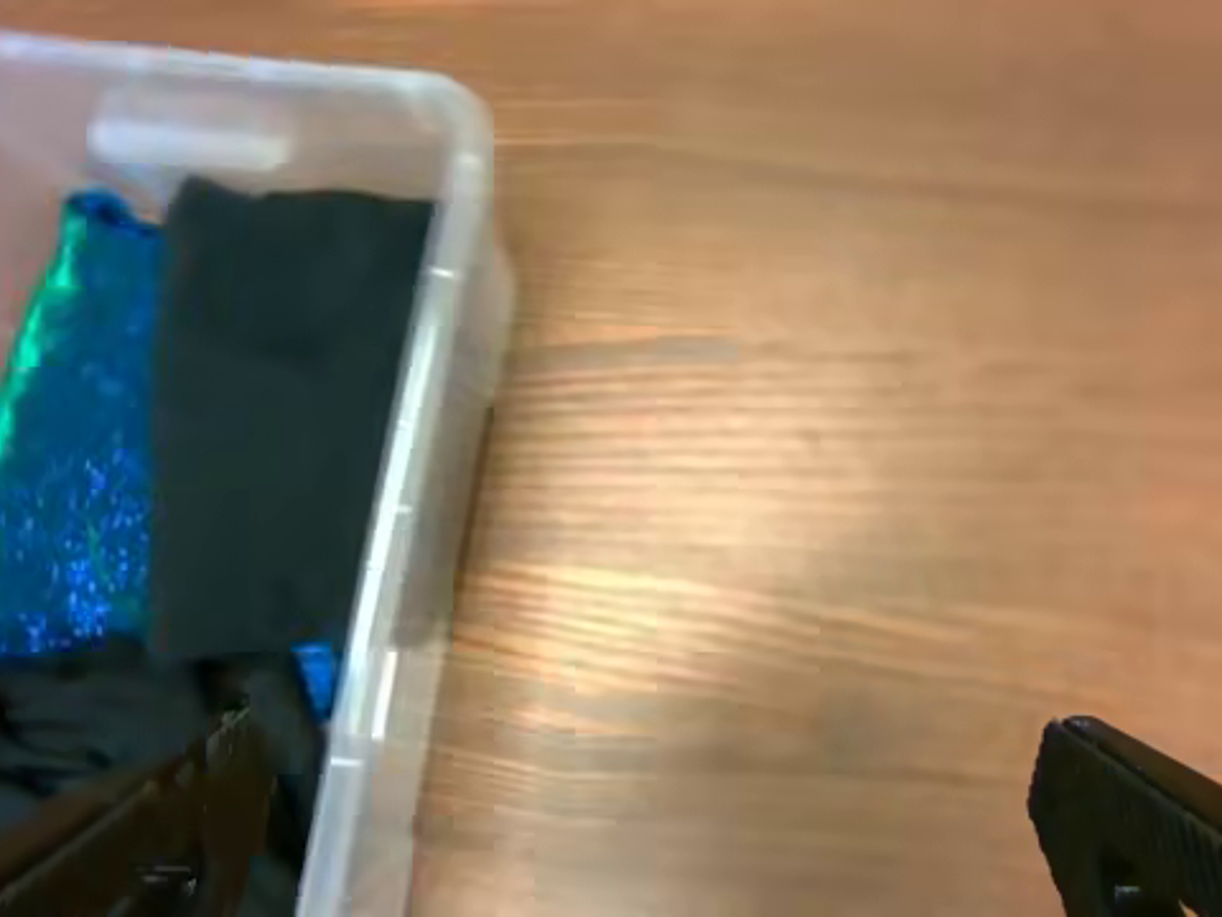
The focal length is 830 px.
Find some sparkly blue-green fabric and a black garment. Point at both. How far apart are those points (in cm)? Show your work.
Sparkly blue-green fabric: at (42, 582), depth ≈ 37.3 cm
Black garment: at (291, 266), depth ≈ 35.3 cm
Difference across the image ≈ 18.6 cm
Depth difference = 37.3 − 35.3 = 2.0 cm
Distance = √(difference across the image² + depth difference²) = √(18.6² + 2.0²) = 18.7 cm
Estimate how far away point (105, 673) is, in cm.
34.7
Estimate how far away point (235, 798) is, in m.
0.09
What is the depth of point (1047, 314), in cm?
40.3
